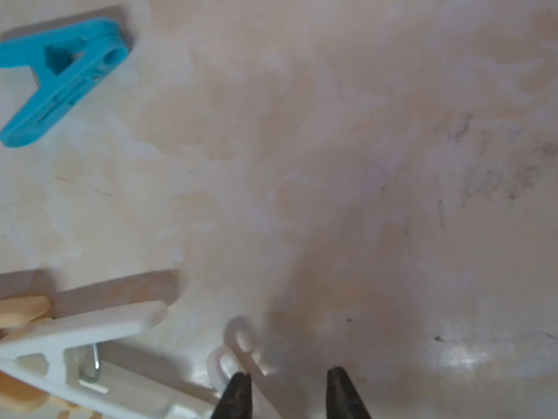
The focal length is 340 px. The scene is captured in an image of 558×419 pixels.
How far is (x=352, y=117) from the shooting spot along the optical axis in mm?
96

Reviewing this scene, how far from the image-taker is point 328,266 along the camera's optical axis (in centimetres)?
10.2

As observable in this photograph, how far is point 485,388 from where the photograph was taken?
0.10 m

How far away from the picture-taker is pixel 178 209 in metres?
0.11

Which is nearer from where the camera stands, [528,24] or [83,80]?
[528,24]

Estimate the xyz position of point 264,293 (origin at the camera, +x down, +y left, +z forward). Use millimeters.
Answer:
(25, 4, 108)

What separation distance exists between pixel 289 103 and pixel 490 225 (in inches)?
2.57

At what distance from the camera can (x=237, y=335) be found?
111 mm

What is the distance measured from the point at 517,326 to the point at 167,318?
10.7 centimetres

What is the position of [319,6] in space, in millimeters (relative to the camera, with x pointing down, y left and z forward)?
(-54, -12, 95)

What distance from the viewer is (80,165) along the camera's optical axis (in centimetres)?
11.7

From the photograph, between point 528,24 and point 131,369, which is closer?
point 528,24

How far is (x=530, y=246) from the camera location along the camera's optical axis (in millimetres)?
91

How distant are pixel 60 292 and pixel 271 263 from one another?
78 millimetres

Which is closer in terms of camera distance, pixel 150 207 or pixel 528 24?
pixel 528 24

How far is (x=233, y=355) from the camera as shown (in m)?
0.11

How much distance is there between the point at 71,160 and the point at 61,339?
5.4 centimetres

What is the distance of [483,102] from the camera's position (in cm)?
8.9

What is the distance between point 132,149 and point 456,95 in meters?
0.10

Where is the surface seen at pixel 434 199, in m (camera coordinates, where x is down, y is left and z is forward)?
(-0.003, -0.044, 0.094)

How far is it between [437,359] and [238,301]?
0.06 meters
